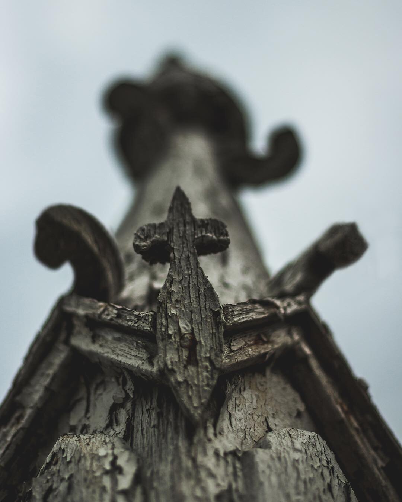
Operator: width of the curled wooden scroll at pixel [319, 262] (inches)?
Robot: 1.3
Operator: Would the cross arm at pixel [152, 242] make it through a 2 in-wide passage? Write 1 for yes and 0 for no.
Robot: 1
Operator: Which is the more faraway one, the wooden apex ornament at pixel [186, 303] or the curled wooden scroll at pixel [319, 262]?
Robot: curled wooden scroll
